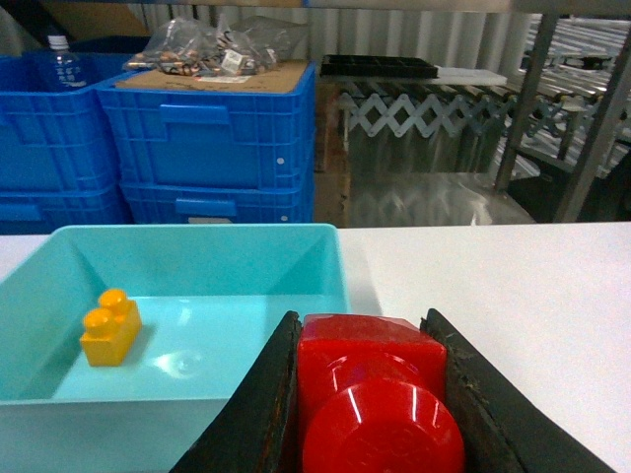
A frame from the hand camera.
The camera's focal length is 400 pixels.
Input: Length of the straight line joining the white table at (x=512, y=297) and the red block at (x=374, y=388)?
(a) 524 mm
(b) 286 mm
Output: a
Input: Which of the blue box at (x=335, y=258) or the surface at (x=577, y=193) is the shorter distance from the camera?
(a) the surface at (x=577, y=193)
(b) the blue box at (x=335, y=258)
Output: b
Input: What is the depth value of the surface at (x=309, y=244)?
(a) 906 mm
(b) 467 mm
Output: b
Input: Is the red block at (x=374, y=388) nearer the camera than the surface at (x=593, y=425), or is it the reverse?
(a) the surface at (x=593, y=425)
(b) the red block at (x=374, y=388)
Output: b
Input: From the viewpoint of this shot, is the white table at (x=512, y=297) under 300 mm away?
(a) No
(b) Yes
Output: a
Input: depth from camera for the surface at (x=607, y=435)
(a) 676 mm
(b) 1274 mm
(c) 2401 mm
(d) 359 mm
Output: d
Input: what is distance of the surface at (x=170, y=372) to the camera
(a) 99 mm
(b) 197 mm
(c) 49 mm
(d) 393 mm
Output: d
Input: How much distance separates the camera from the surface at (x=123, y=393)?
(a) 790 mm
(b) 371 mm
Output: b
